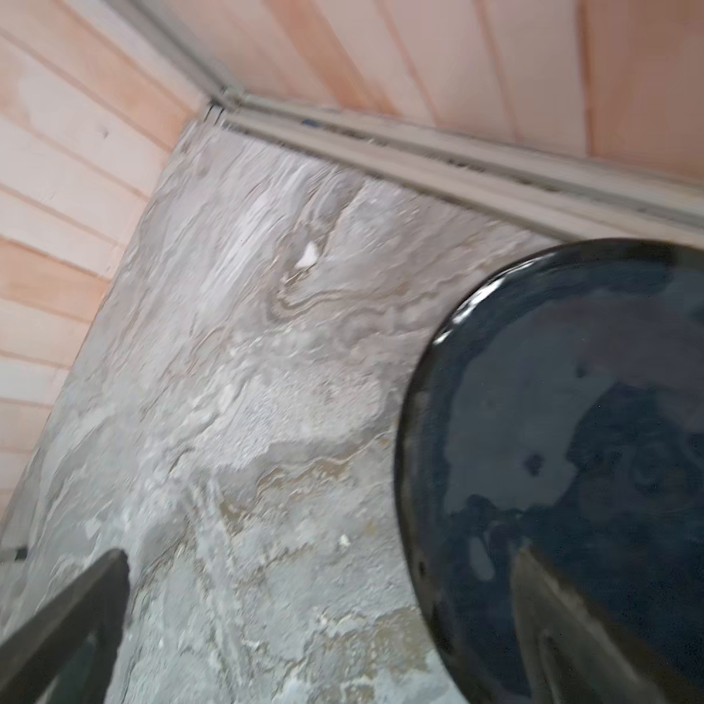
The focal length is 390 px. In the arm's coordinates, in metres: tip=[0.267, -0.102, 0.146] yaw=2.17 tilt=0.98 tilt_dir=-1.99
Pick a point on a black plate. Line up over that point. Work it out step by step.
Black plate: pixel (653, 419)
Going straight down, the gripper lands at: (495, 529)
Offset right in the image ≈ 0.071 m
Offset up in the image ≈ 0.045 m
Image right, in the arm's axes = (cos(yaw), sin(yaw)) = (cos(2.17), sin(2.17)) = (-0.564, 0.826)
Image up, in the arm's axes = (-sin(yaw), cos(yaw)) = (-0.826, -0.564)
Move = offset right * image right + offset up * image up = 0.071 * (-0.564, 0.826) + 0.045 * (-0.826, -0.564) = (-0.077, 0.033) m
Target = tip + move = (0.267, -0.102) + (-0.077, 0.033) = (0.190, -0.069) m
Distance to move = sqrt((-0.077)^2 + 0.033^2) = 0.084 m
Lined up before moving (within 0.02 m)? 0.084 >= 0.02, so no
